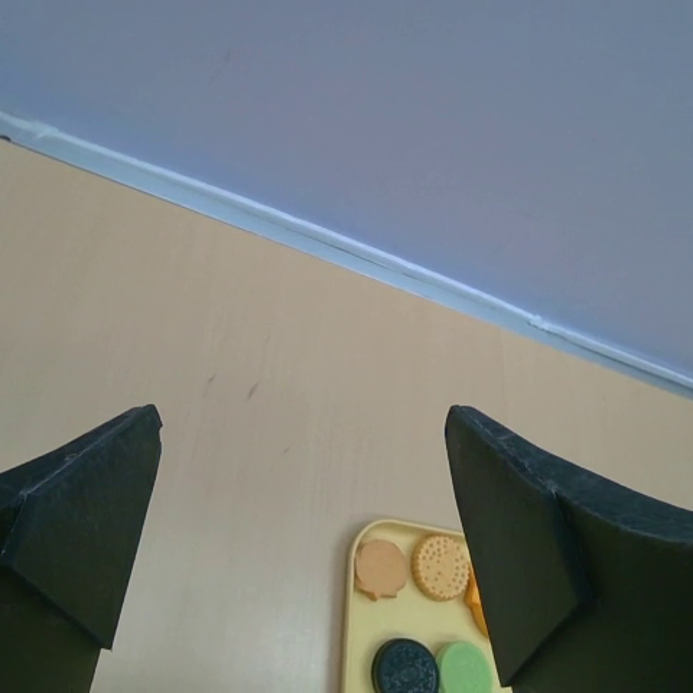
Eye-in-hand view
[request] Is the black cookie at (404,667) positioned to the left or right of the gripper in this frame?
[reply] Right.
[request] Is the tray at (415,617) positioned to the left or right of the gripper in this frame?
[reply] Right.
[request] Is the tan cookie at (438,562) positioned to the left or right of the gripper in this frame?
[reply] Right.
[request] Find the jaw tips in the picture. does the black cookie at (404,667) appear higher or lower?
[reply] Lower.
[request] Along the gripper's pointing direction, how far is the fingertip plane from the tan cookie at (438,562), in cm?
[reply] 6.7 cm.
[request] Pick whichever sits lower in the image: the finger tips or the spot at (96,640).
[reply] The spot at (96,640).
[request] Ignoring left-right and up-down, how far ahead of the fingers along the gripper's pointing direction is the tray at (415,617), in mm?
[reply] 29 mm.
